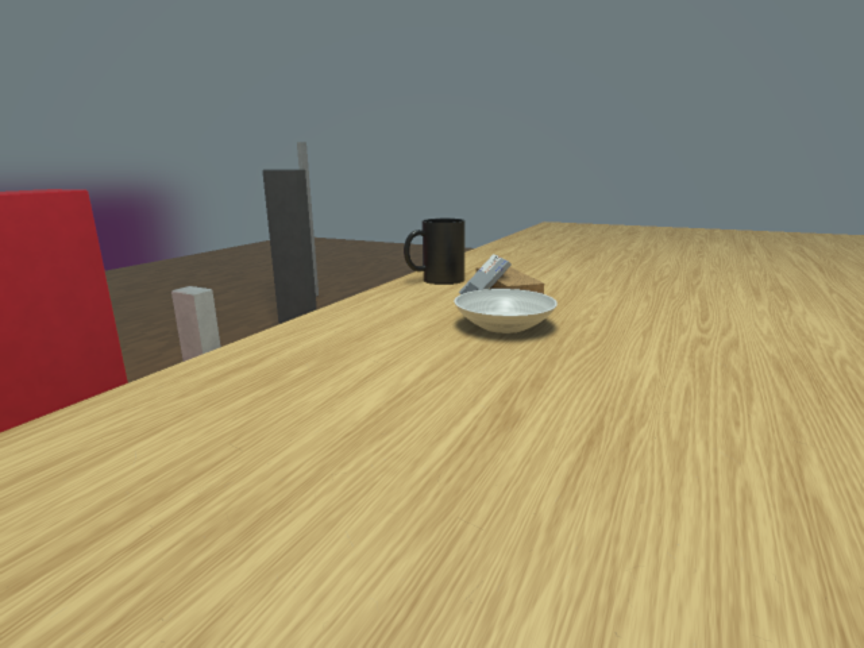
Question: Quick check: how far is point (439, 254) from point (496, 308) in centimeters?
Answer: About 20 cm.

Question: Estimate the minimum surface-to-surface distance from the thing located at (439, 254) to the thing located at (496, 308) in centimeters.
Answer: About 17 cm.

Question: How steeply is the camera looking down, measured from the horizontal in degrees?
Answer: About 18 deg.

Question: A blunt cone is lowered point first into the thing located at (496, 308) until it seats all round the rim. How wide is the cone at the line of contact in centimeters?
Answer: About 12 cm.

